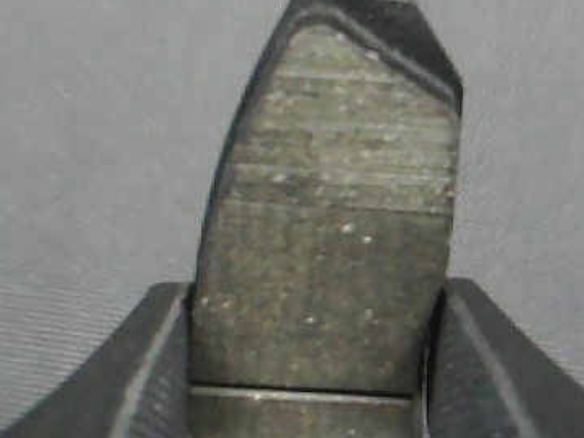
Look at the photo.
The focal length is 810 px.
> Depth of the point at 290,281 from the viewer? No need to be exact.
12cm from the camera.
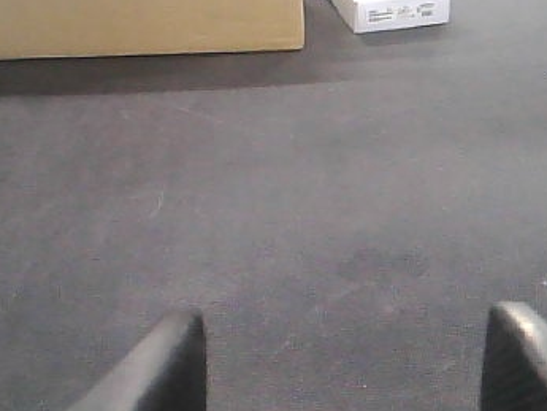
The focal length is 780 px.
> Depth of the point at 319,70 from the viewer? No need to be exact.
95cm from the camera.
